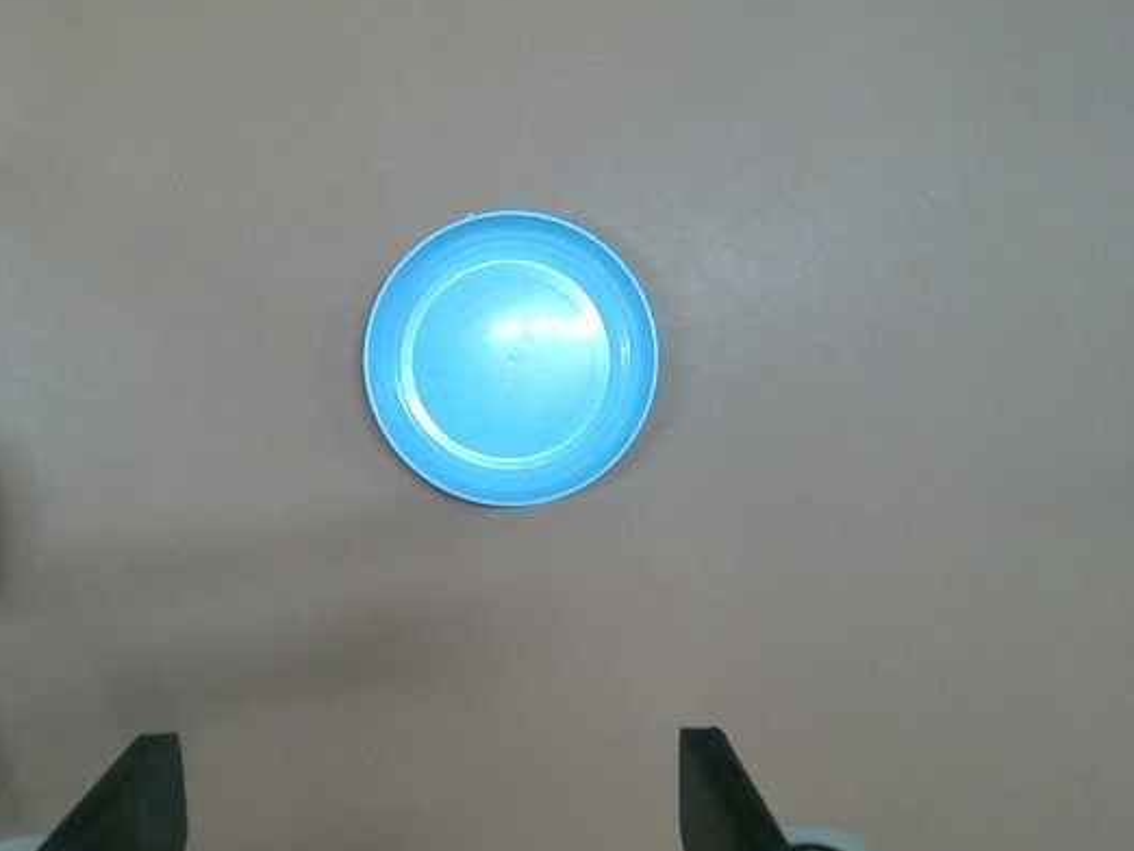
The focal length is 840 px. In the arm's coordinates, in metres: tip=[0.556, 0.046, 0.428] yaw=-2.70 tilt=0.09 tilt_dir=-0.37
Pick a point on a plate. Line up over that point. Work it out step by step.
Plate: at (509, 359)
Spot straight below the gripper: (503, 492)
Error right in the picture ≈ 0.005 m
Error up in the picture ≈ 0.092 m
Picture right, in the arm's axes = (cos(yaw), sin(yaw)) = (cos(-2.70), sin(-2.70)) = (-0.904, -0.427)
Picture up, in the arm's axes = (-sin(yaw), cos(yaw)) = (0.427, -0.904)
Move = error right × picture right + error up × picture up = 0.005 × (-0.904, -0.427) + 0.092 × (0.427, -0.904) = (0.035, -0.085) m
New position = tip + move = (0.556, 0.046) + (0.035, -0.085) = (0.591, -0.039) m
Length of the move = √(0.035² + (-0.085)²) = 0.092 m
Lined up before moving (within 0.02 m)? 0.092 ≥ 0.02, so no
